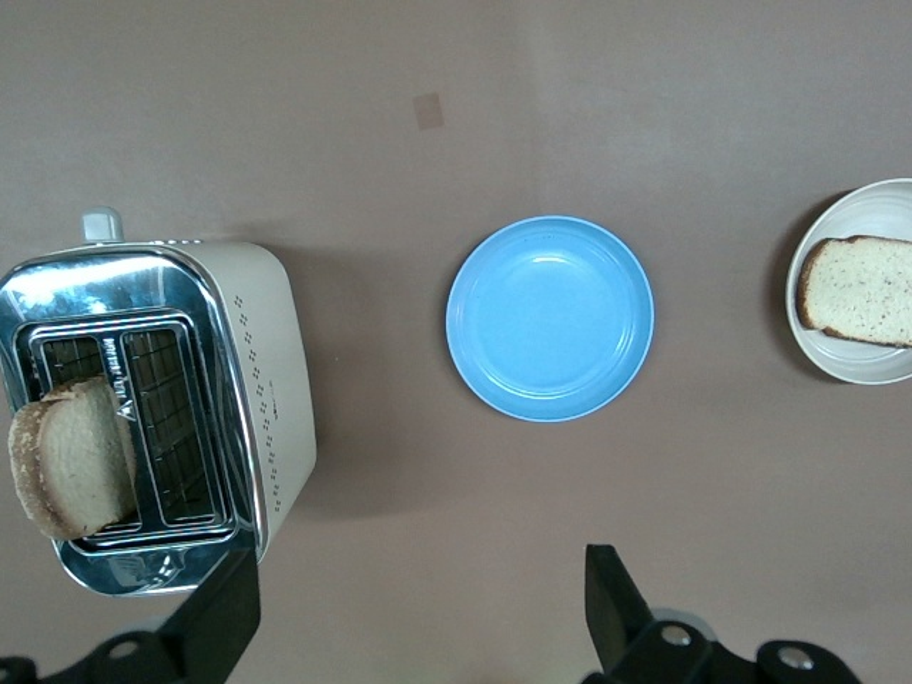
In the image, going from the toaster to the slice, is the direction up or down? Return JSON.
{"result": "down"}
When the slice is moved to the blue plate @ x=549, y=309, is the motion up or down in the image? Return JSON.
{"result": "up"}
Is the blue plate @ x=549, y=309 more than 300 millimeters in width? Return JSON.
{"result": false}
